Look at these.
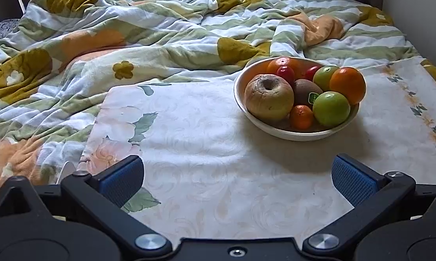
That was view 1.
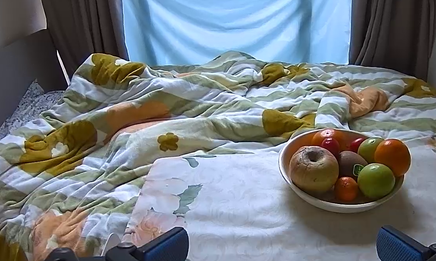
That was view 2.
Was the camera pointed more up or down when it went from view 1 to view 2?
up

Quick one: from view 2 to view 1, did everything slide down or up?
up

